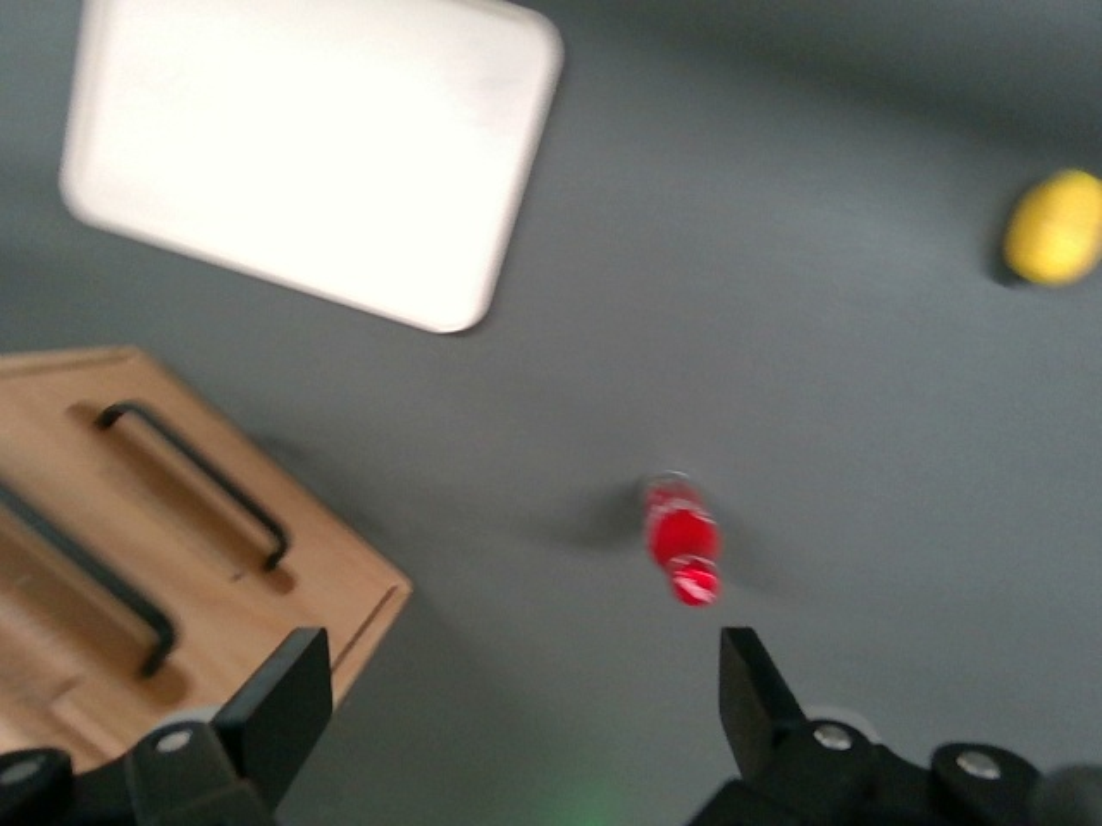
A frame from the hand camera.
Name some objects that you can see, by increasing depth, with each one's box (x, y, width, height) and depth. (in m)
1. wooden drawer cabinet: [0, 348, 410, 421]; 0.469 m
2. red bottle: [644, 472, 77, 135]; 0.482 m
3. yellow lemon: [1004, 170, 98, 117]; 0.526 m
4. white tray: [60, 0, 501, 332]; 0.570 m

